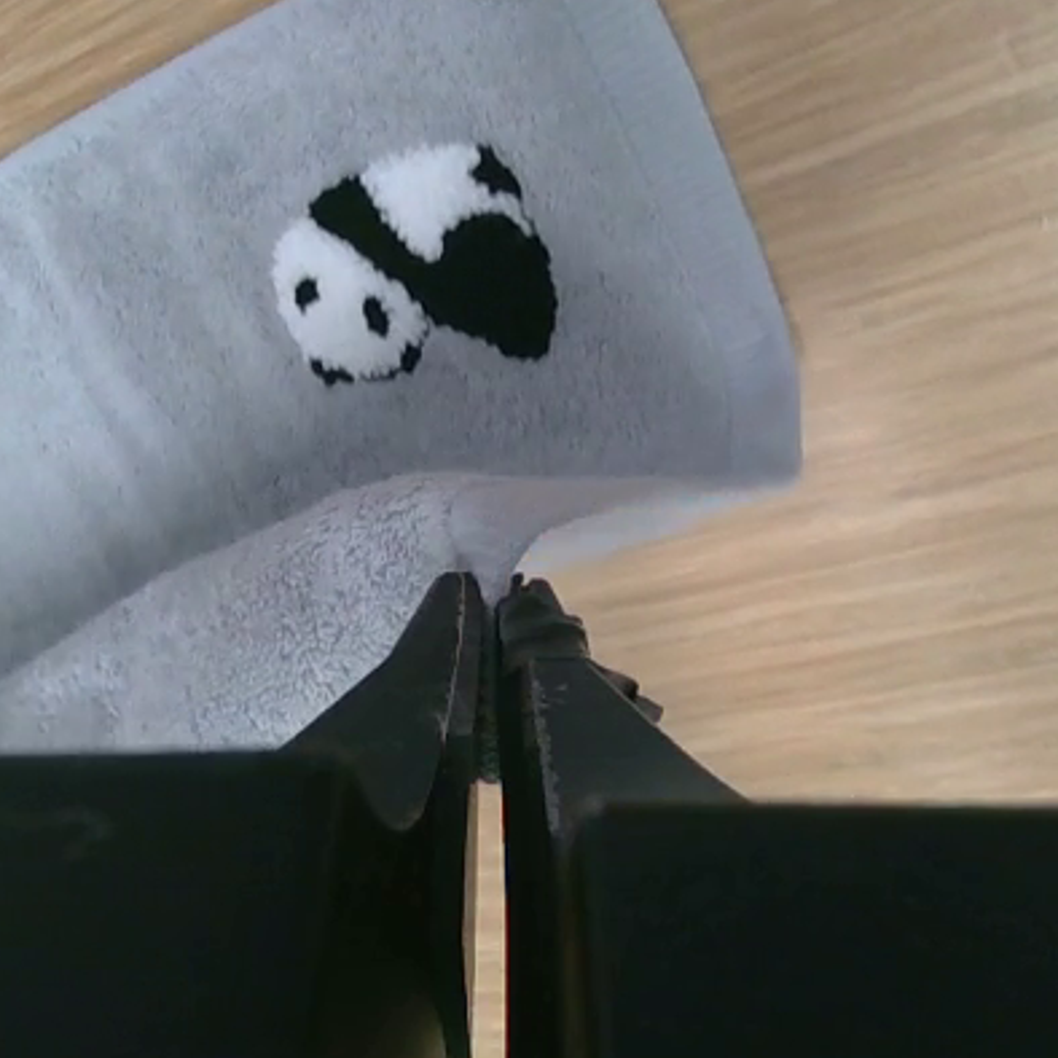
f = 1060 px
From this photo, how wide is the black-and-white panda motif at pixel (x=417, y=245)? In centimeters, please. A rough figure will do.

4 cm

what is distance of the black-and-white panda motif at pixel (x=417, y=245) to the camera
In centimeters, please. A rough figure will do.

23 cm

